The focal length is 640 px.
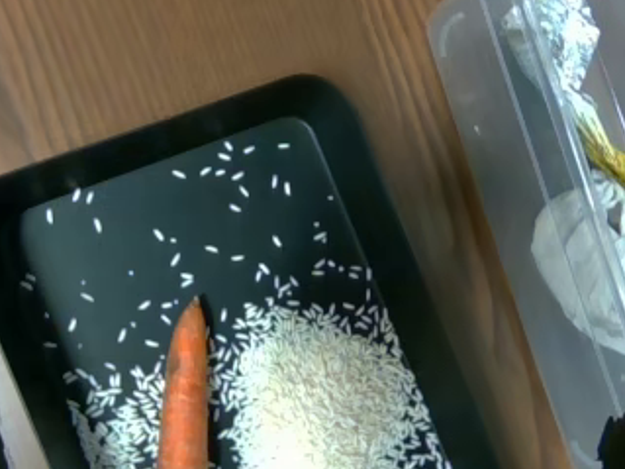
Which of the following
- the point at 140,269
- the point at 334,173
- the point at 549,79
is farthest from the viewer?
the point at 334,173

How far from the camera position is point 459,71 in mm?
345

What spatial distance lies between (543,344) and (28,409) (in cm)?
26.5

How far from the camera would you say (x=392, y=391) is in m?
0.339

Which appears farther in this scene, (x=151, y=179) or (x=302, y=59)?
(x=302, y=59)

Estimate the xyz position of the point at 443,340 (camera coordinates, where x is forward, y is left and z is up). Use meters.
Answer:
(0.325, -0.066, -0.053)

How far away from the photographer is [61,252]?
30.2 centimetres

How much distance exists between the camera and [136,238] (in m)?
0.311

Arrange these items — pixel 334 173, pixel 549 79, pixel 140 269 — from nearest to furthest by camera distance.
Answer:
pixel 549 79
pixel 140 269
pixel 334 173

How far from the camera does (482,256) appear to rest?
0.363 m

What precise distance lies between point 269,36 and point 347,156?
0.258ft

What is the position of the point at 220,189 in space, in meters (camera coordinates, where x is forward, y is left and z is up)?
(0.324, 0.047, 0.023)

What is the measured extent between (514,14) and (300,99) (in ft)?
0.358

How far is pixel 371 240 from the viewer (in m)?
0.336

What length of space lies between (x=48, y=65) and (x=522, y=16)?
223 mm

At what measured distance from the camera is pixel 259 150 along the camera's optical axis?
13.03 inches

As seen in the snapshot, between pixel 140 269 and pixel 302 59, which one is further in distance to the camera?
pixel 302 59

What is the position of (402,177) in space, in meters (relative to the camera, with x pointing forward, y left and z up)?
(0.353, -0.050, 0.032)

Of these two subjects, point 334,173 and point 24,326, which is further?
point 334,173

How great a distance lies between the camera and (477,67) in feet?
1.066

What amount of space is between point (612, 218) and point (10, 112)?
12.46 inches

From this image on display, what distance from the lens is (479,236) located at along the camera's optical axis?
363mm

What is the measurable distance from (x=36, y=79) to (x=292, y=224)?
14.5 cm
